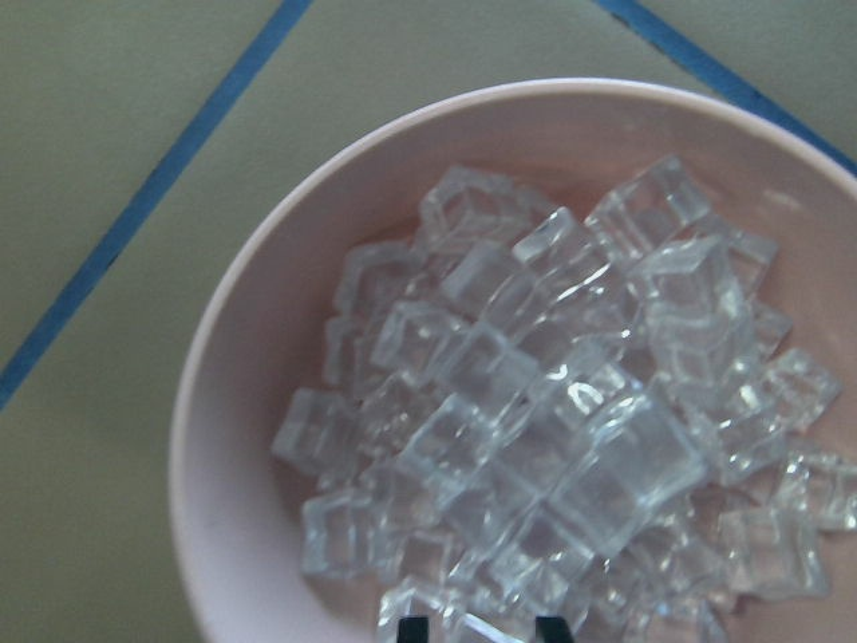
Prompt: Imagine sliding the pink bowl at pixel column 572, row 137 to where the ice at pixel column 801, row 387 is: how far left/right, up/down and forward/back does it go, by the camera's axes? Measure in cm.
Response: 7.7 cm to the right, 7.3 cm down, 2.0 cm forward.

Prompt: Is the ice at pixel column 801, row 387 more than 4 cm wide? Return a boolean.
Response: False

